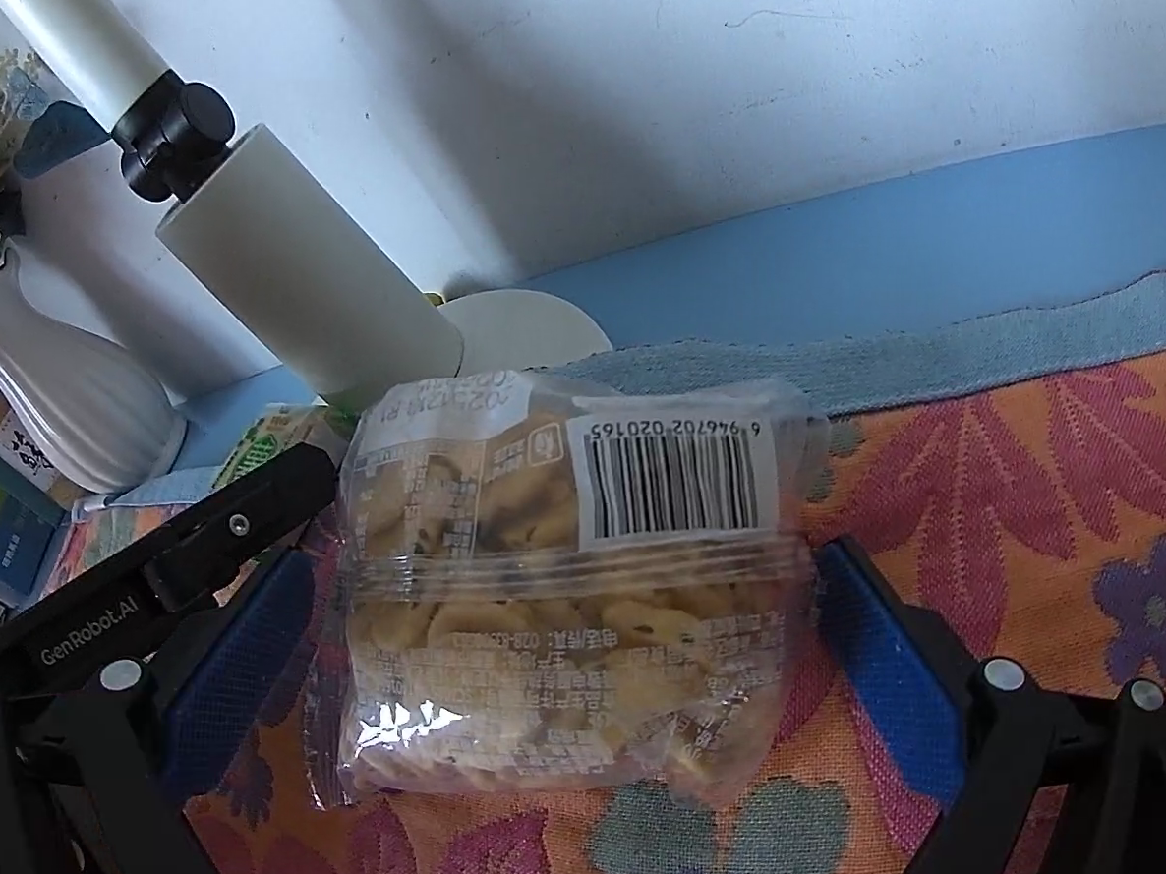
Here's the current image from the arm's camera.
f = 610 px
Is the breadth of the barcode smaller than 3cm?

yes

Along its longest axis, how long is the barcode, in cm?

2.5cm

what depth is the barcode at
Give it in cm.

8.6cm

